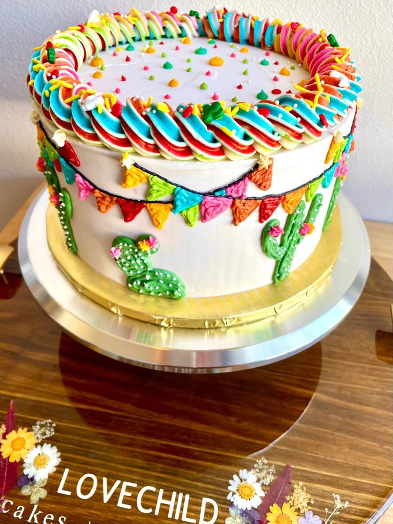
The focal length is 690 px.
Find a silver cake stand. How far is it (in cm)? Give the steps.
Position in the image: (184, 339)
Edges: (40, 305), (347, 313)
Size in the image = sqrt((347 - 40)**2 + (313 - 305)**2) = 307 px
Real size ~ 25.1 cm
Depth = focal length * real size / size in the image = 690 * 25.1 / 307 = 56.4 cm
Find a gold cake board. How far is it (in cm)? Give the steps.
Position in the image: (199, 307)
Edges: (67, 277), (319, 286)
Size in the image = sqrt((319 - 67)**2 + (286 - 277)**2) = 252 px
Real size ~ 20.7 cm
Depth = focal length * real size / size in the image = 690 * 20.7 / 252 = 56.7 cm
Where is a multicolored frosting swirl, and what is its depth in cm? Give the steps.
Position in the image: (193, 120)
Edges: (27, 83), (358, 91)
Size in the image = sqrt((358 - 27)**2 + (91 - 83)**2) = 331 px
Real size ~ 24.0 cm
Depth = focal length * real size / size in the image = 690 * 24.0 / 331 = 50.0 cm
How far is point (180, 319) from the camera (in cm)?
54.5
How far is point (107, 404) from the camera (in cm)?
60.9
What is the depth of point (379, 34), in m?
0.695
